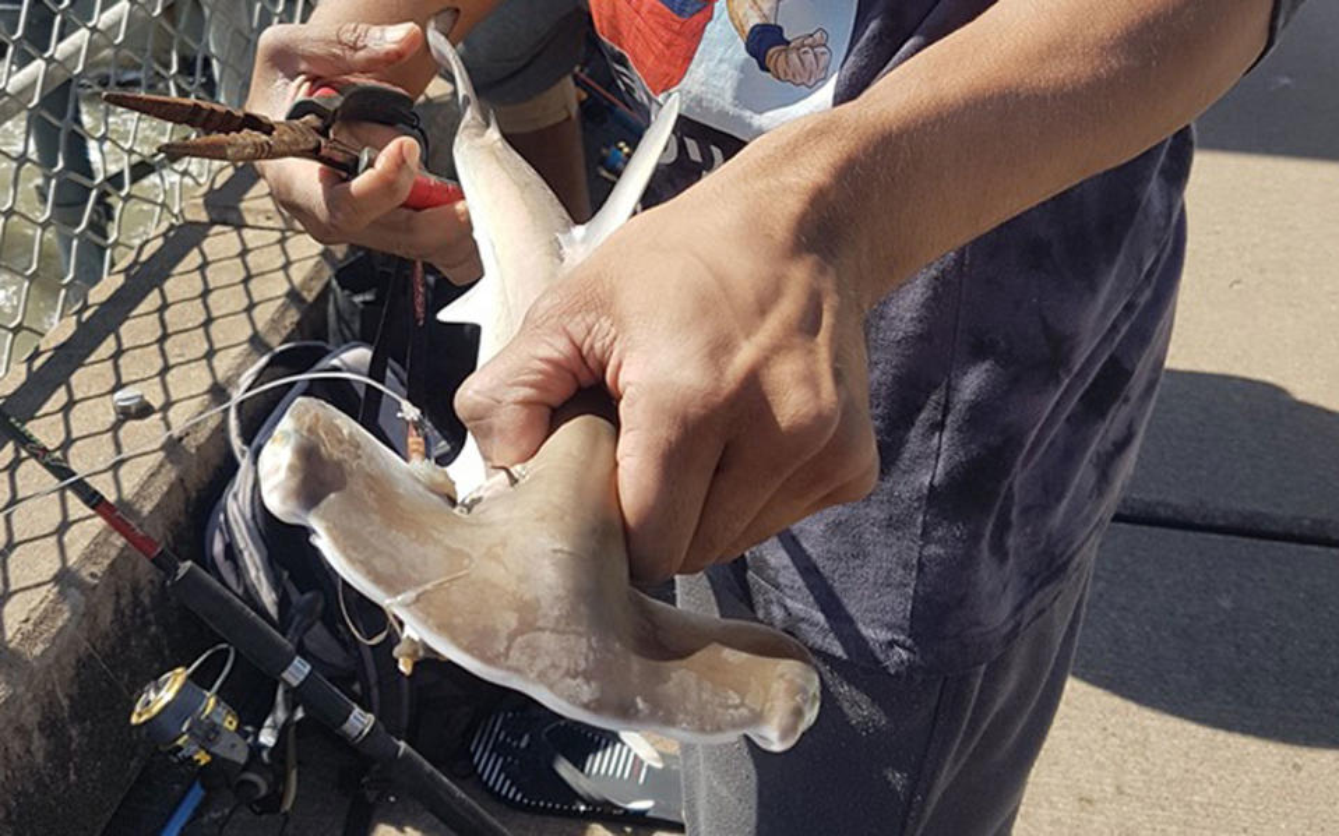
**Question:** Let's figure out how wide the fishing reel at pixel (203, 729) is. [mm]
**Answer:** 74 millimetres

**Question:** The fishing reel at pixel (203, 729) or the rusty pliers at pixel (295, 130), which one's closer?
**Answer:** the rusty pliers

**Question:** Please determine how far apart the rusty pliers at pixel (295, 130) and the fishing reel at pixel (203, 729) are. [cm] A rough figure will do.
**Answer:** 52 centimetres

